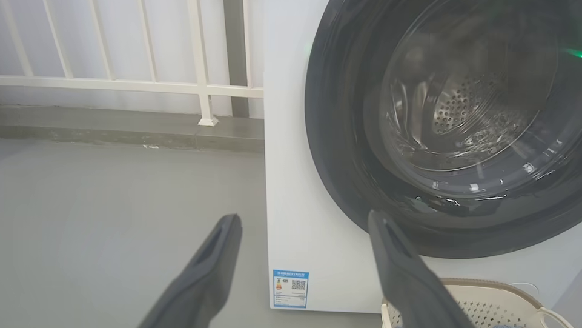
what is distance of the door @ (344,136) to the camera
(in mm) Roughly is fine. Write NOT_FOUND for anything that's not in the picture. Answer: I'd say 392 mm.
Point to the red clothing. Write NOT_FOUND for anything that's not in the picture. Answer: NOT_FOUND
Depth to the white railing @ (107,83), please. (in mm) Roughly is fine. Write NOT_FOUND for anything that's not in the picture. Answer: Estimated at 1288 mm.
